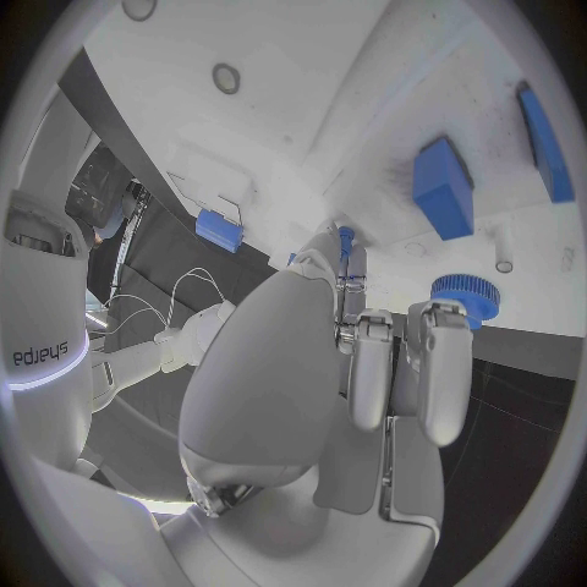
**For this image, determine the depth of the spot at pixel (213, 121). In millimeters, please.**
About 65 mm.

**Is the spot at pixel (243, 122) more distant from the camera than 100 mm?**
No.

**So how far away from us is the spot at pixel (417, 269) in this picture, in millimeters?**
About 117 mm.

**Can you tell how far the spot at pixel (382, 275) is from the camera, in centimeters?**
About 16.3 cm.

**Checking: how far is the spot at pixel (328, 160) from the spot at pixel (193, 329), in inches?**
About 16.8 in.

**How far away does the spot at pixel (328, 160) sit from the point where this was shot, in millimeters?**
About 70 mm.

